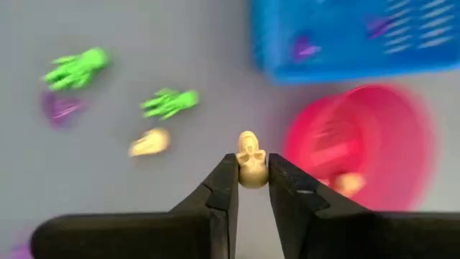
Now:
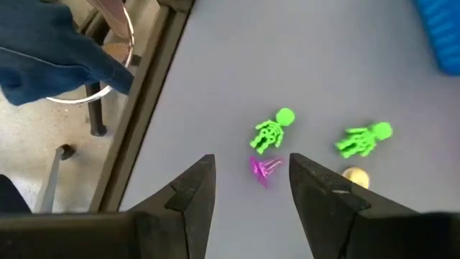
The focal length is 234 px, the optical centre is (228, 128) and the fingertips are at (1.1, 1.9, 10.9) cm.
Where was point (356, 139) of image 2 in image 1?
[159, 100]
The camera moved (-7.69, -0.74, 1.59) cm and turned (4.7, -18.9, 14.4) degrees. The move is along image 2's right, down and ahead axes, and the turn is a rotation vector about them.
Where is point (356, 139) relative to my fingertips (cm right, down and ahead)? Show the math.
In image 1: (159, 100)
Lens distortion: small
With the camera's turn undone = (159, 100) rotated by (-4.7, 18.9, -14.4) degrees = (235, 128)
Disparity in x = 235 - 356 = -121 px
Pixels from centre = 235 - 228 = 7 px
Depth = (focal length × move right - pixels from centre × move ahead) / disparity = (234 × (-7.69) - 7 × 1.59) / (-121) = (-1799.46 - 11.13) / (-121) = -1810.59 / (-121) = 15.0 cm
Right of the camera = (x - centre x) × depth / focal length = (356 - 228) × 15.0 / 234 = 8.2 cm
Down from the camera = (y - centre y) × depth / focal length = (139 - 128) × 15.0 / 234 = 0.7 cm
From the fingertips = (right, down, depth) - fingertips = (8.2, 0.7, 15.0) - (1.1, 1.9, 10.9) = (7.1, -1.2, 4.1) cm
If I closed now, would that point be between the fingertips? no
